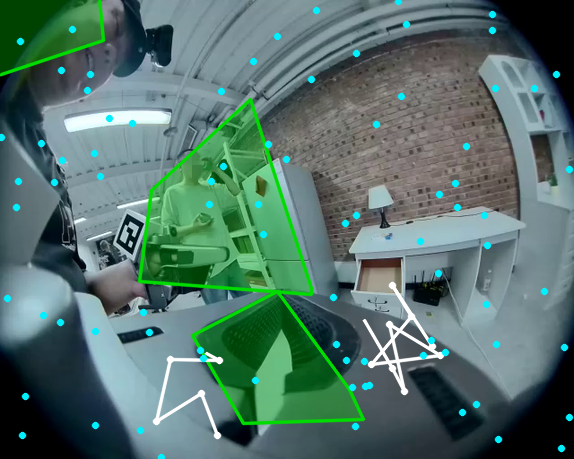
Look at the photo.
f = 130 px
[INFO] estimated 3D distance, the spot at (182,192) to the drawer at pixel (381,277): 152.2 cm
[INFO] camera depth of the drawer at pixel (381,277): 79.0 cm
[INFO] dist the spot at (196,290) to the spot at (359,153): 150.5 cm
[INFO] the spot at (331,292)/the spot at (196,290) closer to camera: The spot at (196,290)
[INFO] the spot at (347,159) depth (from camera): 120.0 cm
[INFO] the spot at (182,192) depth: 80.9 cm
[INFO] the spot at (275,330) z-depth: 9.2 cm
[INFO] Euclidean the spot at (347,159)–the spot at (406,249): 99.8 cm
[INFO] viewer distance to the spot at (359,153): 111.7 cm
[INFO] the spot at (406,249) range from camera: 60.5 cm
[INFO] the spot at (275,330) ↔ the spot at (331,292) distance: 152.7 cm
